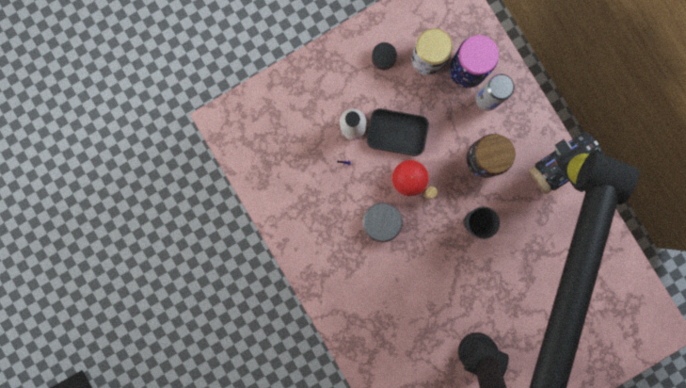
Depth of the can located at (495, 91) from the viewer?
Roughly 1.21 m.
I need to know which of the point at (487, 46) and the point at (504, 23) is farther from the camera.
The point at (504, 23).
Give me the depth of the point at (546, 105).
Roughly 1.34 m.
